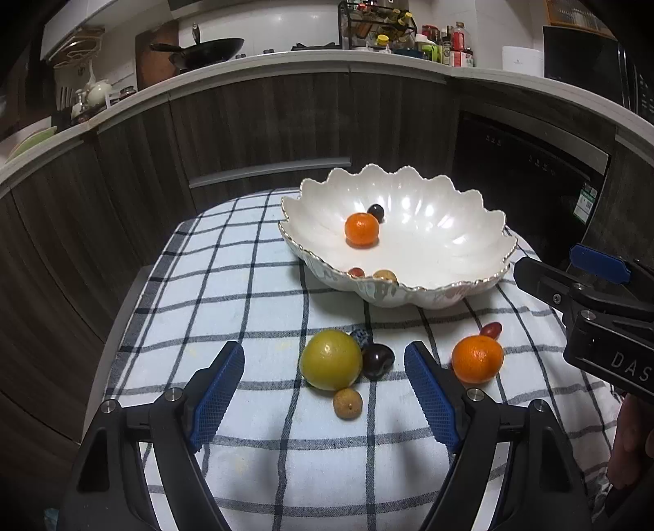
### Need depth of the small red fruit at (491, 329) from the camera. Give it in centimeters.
20.1 centimeters

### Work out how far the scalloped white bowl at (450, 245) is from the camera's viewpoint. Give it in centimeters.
31.1 centimeters

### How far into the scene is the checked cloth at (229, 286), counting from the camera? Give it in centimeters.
27.7 centimeters

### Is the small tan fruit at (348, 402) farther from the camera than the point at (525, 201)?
no

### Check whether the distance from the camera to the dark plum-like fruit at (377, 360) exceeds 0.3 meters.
no

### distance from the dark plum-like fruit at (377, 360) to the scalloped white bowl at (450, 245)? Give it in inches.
8.3 inches

